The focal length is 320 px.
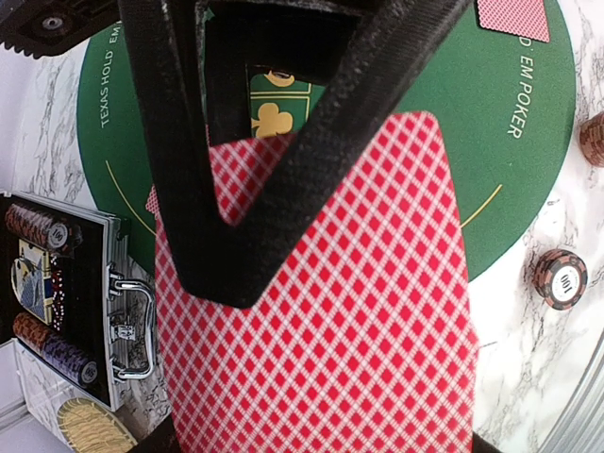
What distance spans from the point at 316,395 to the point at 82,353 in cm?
34.0

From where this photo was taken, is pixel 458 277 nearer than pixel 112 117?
Yes

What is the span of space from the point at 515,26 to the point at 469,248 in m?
0.18

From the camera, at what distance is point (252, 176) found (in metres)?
0.06

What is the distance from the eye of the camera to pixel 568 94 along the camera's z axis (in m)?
0.18

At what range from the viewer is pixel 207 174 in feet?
0.17

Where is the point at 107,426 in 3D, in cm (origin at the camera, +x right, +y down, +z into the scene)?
(-25.4, 24.4, 29.7)

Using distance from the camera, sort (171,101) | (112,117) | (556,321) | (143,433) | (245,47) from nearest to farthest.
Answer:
(171,101) → (245,47) → (556,321) → (112,117) → (143,433)

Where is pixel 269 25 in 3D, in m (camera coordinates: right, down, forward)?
(-0.012, -0.064, 0.084)

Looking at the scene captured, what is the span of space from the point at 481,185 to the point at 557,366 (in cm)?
17.3

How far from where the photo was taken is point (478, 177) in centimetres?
20.1

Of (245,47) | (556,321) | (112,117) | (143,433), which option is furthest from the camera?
(143,433)

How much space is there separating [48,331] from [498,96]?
0.50 m

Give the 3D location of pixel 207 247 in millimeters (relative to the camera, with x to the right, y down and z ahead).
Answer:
(-18, 3, 54)

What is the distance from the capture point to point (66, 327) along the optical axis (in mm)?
277

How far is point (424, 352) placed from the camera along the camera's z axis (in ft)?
0.17

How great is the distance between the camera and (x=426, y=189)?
0.176 feet

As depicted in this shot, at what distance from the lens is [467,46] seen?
0.627 ft

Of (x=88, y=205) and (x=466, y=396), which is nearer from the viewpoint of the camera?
(x=466, y=396)

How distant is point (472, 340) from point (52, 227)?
348 mm

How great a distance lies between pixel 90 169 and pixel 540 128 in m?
0.41

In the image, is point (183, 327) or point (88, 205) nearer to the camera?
point (183, 327)

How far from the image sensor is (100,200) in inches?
10.57

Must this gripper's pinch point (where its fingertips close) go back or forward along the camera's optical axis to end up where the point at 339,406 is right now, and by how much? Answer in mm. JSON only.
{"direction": "back", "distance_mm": 40}

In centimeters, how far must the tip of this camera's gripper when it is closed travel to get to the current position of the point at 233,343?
5.0

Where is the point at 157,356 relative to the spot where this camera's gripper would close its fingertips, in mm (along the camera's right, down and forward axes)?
(-149, 68, 180)

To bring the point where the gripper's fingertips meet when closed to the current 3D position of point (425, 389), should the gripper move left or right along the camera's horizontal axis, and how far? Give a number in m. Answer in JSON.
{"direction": "right", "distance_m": 0.020}
